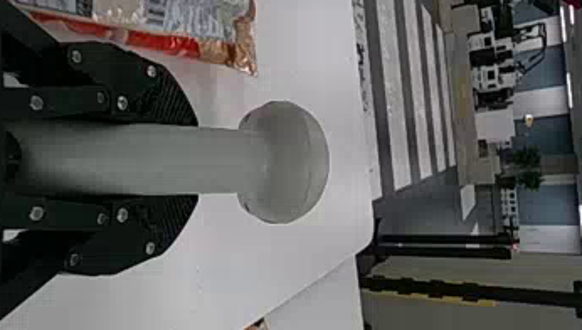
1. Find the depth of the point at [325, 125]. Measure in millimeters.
~521 millimeters
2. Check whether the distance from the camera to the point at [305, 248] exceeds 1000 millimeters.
no
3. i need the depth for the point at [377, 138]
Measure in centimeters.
~288.1 centimeters
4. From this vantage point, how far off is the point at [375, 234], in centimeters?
~266.0 centimeters
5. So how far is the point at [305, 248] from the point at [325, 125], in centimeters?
~17.5 centimeters
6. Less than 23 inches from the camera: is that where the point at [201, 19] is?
yes
